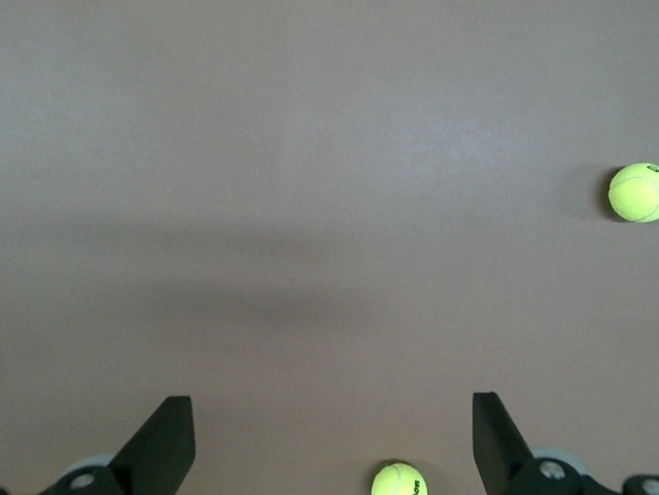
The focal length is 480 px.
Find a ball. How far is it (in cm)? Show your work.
Pixel: (644, 192)
Edges: (643, 163), (643, 221)
Apparent size = 221 − 163 = 58 px
Actual size ≈ 6.3 cm
Distance from the camera = focal length × actual size / apparent size = 480 × 6.3 / 58 = 52.1 cm
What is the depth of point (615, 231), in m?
0.56
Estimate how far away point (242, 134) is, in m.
0.55
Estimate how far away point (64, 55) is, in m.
0.54
